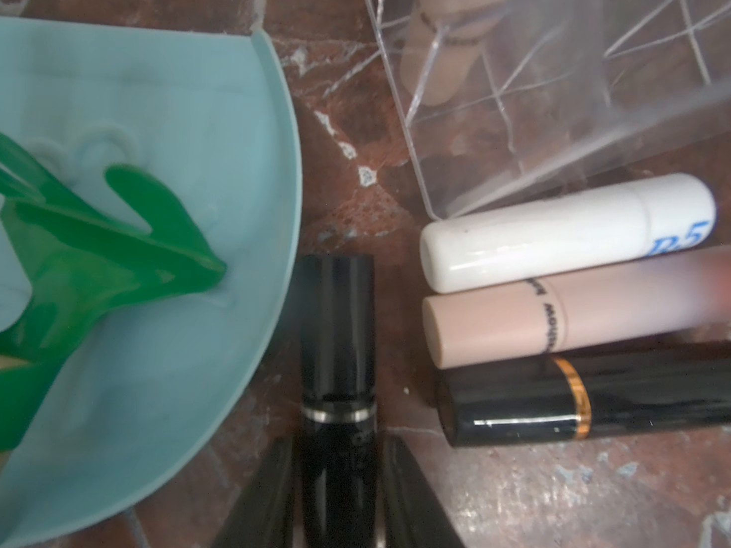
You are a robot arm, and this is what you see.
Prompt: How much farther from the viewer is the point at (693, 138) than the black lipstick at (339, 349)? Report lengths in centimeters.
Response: 2.3 cm

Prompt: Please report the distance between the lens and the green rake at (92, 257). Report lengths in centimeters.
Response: 8.6 cm

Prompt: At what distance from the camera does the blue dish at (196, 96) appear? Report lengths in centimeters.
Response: 9.7 cm

